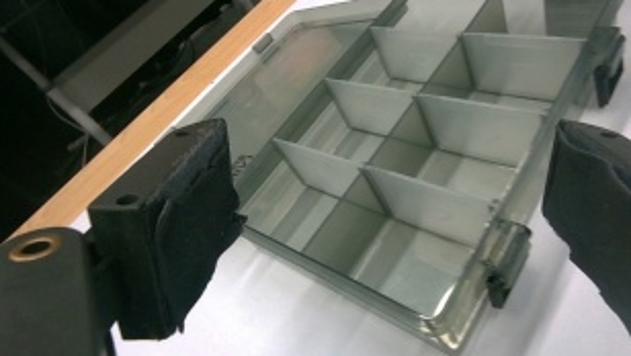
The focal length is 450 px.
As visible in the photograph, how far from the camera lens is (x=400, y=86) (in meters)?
0.285

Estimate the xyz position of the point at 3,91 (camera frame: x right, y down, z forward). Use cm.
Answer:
(-100.9, -28.5, 153.9)

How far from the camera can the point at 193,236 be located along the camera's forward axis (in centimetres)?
8.9

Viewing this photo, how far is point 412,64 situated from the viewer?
26.7 centimetres

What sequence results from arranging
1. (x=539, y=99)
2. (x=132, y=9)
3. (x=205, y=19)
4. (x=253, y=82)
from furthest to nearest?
(x=205, y=19) → (x=132, y=9) → (x=253, y=82) → (x=539, y=99)

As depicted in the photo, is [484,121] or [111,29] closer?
[484,121]

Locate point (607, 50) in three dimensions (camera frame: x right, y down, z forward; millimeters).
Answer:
(134, -59, 190)

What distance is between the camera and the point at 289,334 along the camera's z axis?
0.213m

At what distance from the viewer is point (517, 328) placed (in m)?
0.167

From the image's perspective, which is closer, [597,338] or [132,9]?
[597,338]

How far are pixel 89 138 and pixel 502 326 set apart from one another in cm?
196.5

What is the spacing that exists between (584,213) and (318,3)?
0.382 metres

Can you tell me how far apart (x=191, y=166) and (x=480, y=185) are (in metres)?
0.164

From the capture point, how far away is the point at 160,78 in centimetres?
207.8

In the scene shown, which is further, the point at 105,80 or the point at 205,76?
the point at 105,80

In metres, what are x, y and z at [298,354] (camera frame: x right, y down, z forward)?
(-0.007, 0.080, 0.204)

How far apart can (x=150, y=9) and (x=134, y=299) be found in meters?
1.811

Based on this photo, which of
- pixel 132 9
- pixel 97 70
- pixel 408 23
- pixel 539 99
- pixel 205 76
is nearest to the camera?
pixel 539 99

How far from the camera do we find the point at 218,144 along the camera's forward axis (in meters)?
0.100

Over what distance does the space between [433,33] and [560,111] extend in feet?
0.289

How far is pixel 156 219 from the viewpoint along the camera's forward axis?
0.252 ft

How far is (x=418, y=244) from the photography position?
0.208 metres

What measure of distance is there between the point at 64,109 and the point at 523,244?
5.300ft
